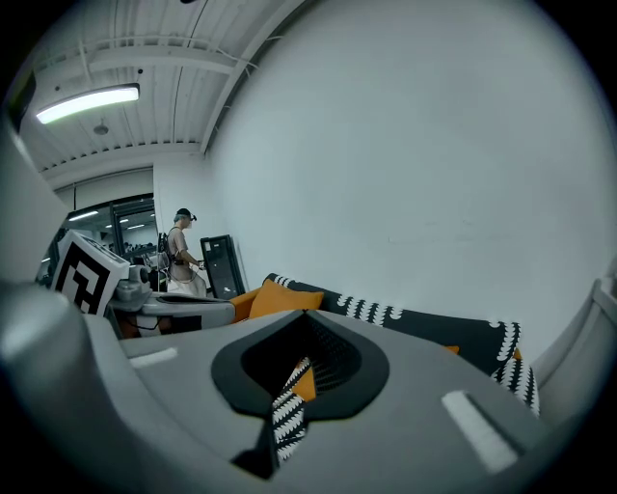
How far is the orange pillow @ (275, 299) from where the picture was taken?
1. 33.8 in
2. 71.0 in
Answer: 1. 33.8 in
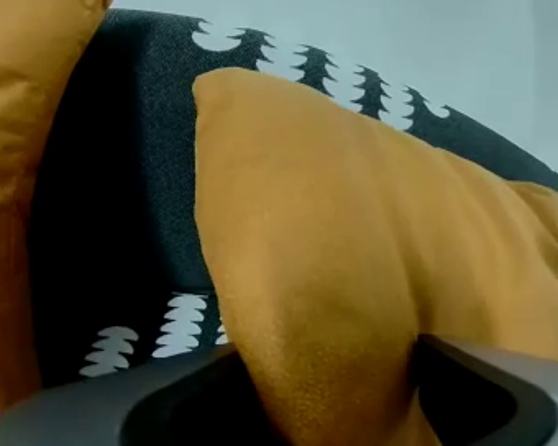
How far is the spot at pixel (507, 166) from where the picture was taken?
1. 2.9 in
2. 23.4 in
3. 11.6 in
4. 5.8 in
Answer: 3. 11.6 in
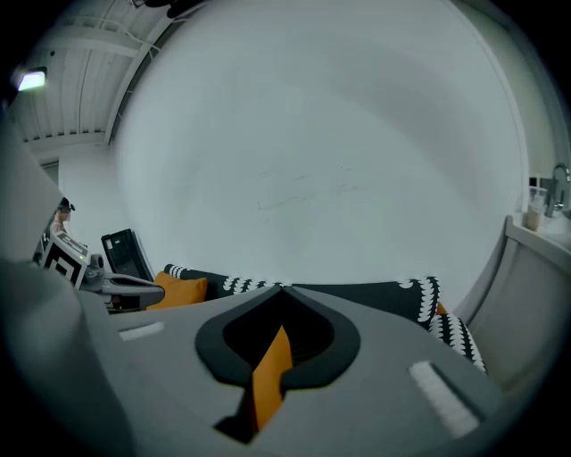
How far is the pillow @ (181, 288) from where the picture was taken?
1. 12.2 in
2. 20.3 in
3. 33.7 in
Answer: 2. 20.3 in
